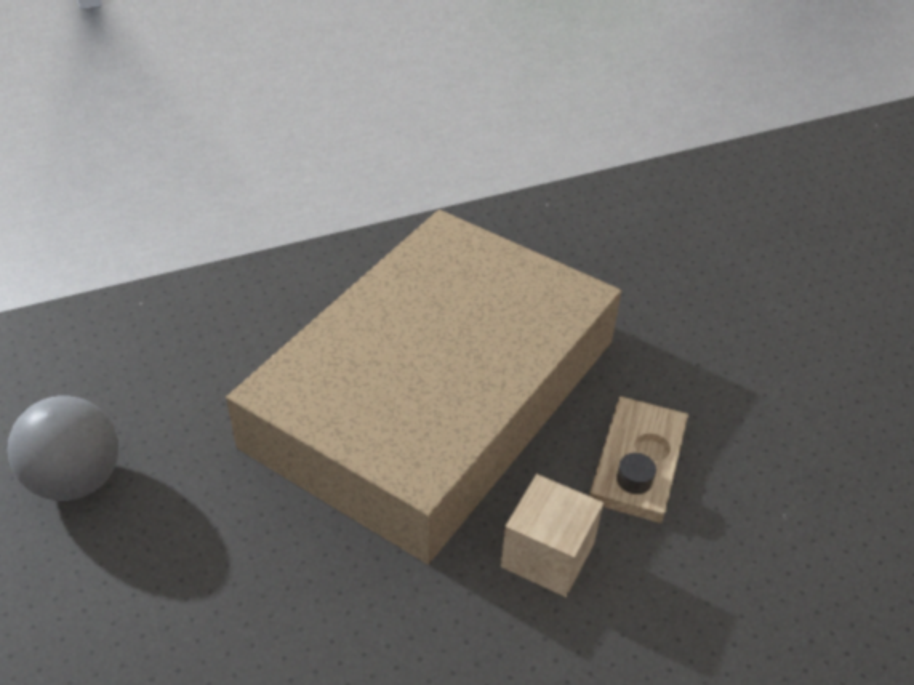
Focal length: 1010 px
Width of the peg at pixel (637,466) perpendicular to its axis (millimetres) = 24
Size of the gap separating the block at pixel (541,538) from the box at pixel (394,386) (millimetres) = 33
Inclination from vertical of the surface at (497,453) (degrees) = 0
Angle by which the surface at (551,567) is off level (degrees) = 90
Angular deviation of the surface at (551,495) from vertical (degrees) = 90
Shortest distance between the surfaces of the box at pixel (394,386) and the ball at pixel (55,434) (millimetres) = 72
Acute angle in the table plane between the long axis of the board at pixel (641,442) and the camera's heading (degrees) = 17
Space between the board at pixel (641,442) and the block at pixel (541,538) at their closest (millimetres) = 28
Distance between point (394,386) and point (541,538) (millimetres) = 142
